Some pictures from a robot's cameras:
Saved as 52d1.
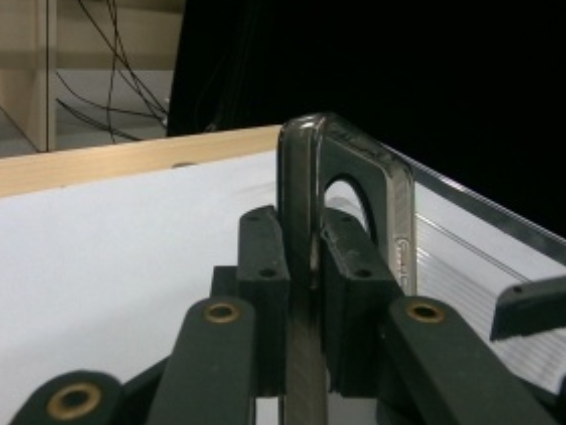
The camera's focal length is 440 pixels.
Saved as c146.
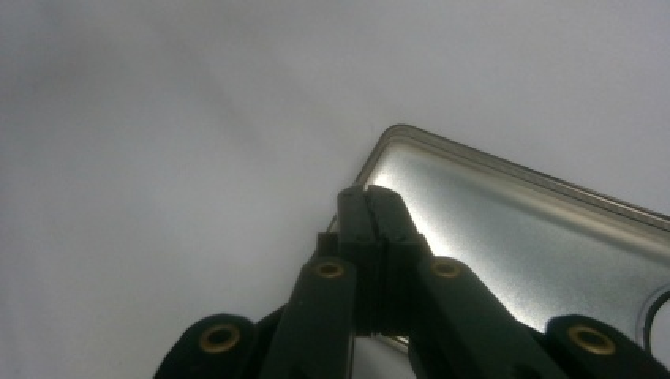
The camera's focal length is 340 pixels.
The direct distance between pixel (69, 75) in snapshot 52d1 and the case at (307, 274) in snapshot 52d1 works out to 219 cm.
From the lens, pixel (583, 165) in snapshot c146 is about 14 cm away.
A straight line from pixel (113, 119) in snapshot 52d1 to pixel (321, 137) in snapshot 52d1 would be 204 cm long.
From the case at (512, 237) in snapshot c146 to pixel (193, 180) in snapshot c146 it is 13 cm.
